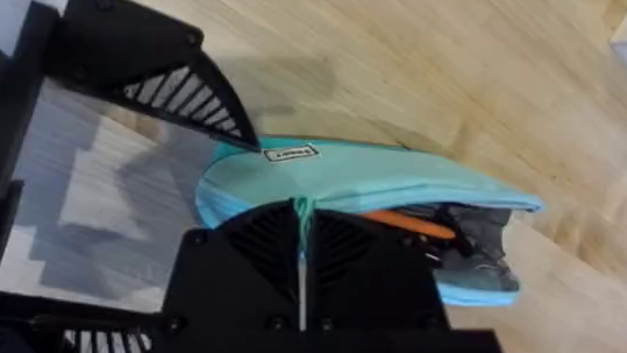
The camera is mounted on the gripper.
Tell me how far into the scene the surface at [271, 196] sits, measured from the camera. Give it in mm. Looks like 205 millimeters.
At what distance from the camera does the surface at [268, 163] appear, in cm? About 22.3 centimeters from the camera.
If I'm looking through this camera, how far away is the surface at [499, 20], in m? Roughly 0.357 meters.
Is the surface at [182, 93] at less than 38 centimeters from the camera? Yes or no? yes
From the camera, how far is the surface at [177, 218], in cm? I'd say 29.9 centimeters.
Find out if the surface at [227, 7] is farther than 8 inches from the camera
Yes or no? yes
